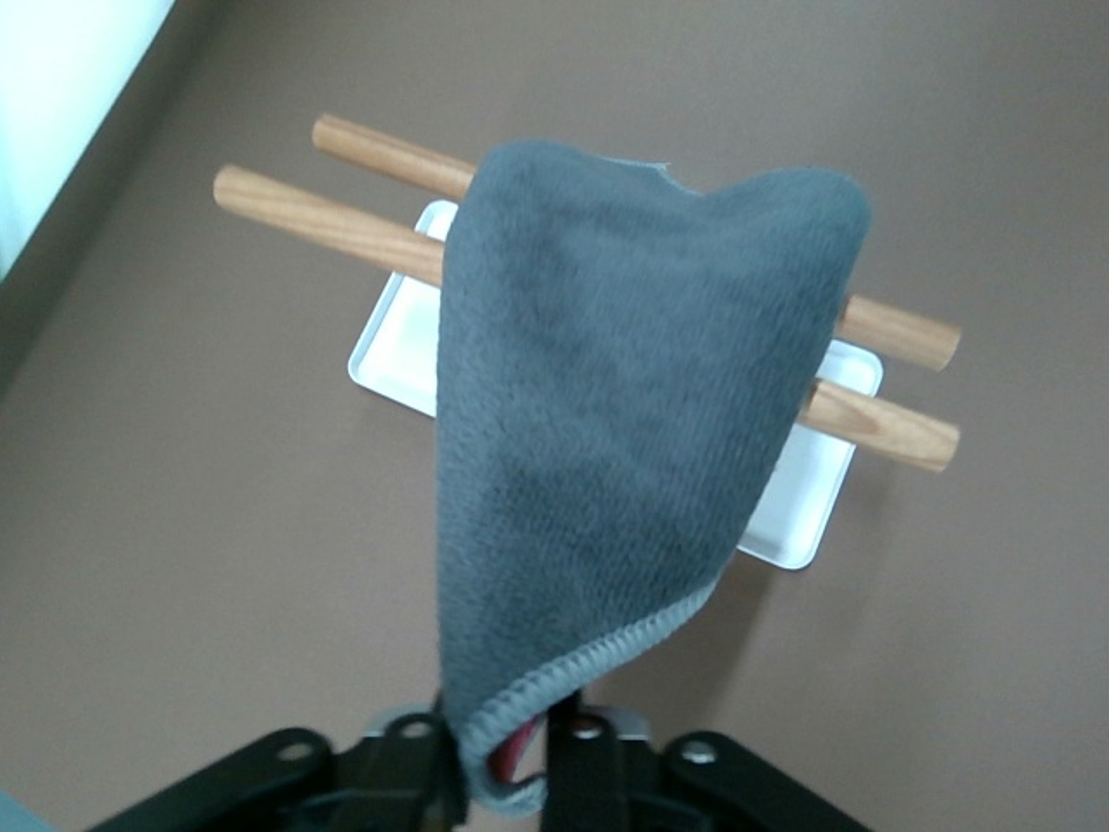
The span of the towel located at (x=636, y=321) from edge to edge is 7.2 cm.
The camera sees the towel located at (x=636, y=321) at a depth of 16.5 cm.
